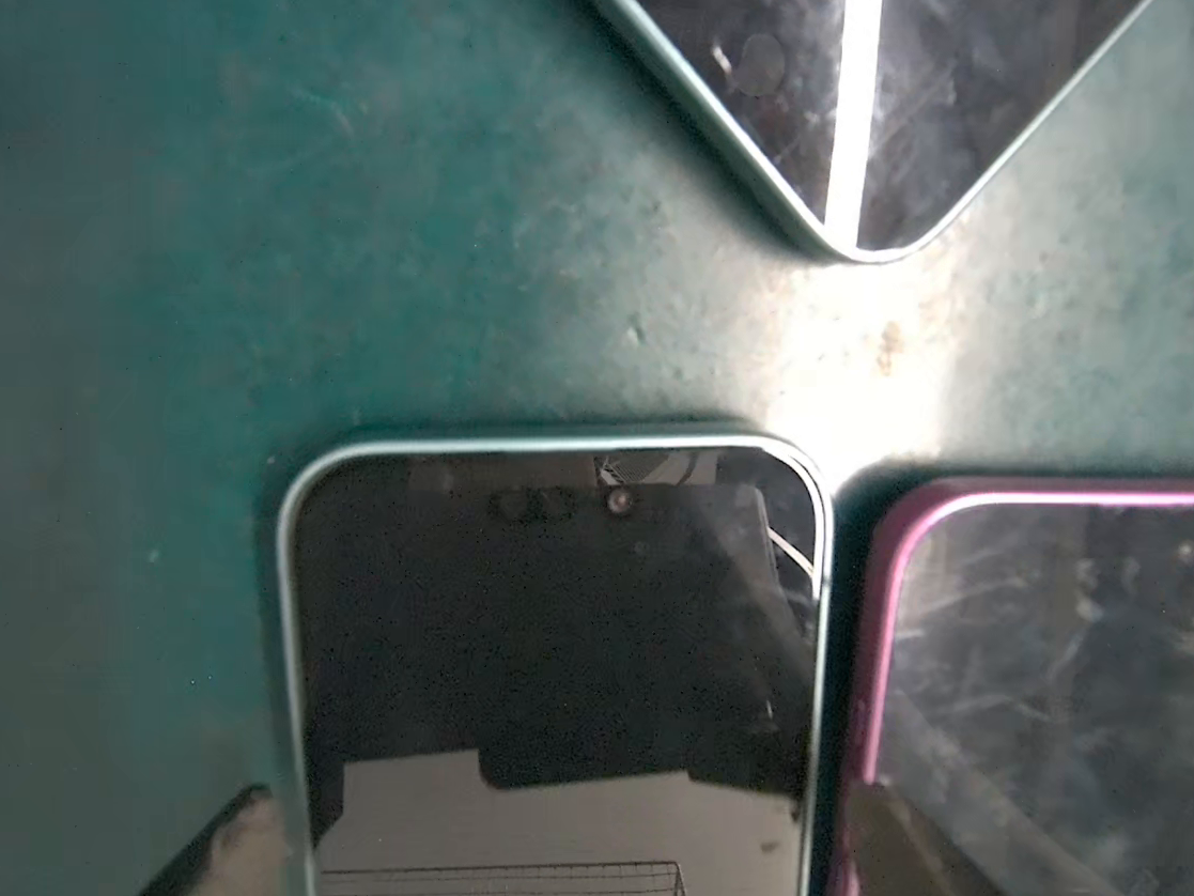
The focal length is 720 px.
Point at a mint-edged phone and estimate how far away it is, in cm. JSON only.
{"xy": [553, 696], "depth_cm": 10.4}
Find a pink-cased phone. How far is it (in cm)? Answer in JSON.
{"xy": [1105, 750], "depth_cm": 11.0}
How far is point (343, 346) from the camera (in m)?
0.10
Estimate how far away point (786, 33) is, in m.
0.09
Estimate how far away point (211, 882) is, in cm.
7.5
